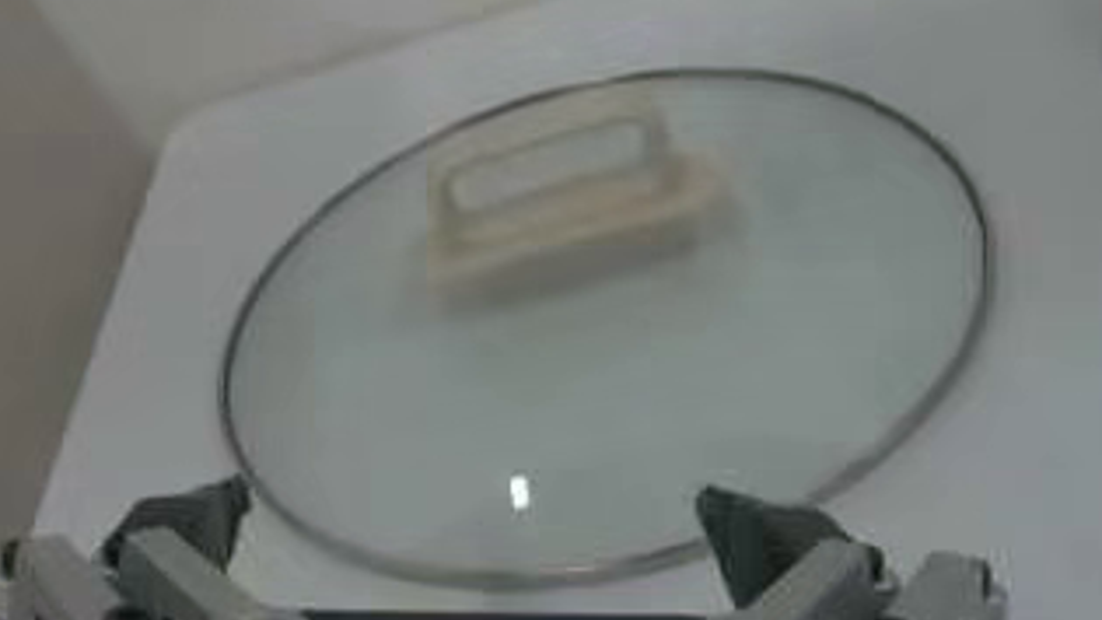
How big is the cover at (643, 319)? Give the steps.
True size ~ 26.9 cm
Edges: (220, 419), (983, 239)
Size in the image = sqrt((983 - 220)**2 + (419 - 239)**2) = 784 px
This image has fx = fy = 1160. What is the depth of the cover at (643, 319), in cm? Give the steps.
Depth = focal length * true size / size in the image = 1160 * 26.9 / 784 = 39.8 cm
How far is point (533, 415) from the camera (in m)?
0.375
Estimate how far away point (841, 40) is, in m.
0.502
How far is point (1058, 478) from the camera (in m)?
0.297
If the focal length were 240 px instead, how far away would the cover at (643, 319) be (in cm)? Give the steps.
Depth = focal length * true size / size in the image = 240 * 26.9 / 784 = 8.2 cm
